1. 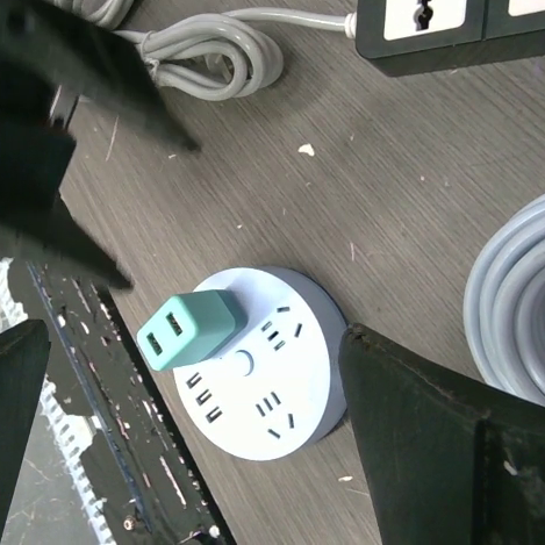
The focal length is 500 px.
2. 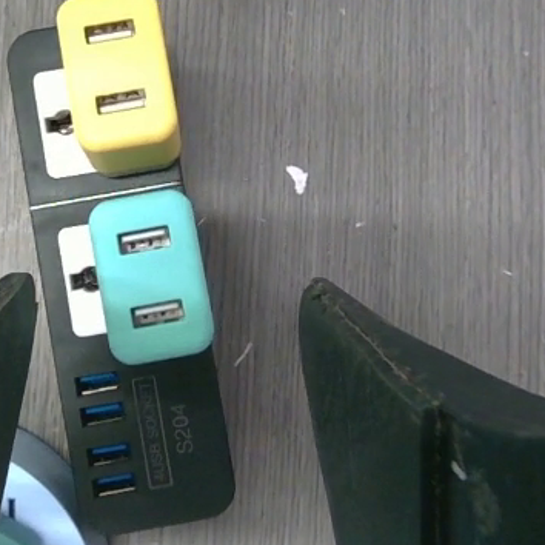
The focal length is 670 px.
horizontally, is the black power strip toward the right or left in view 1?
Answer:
right
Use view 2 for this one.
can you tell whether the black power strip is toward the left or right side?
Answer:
left
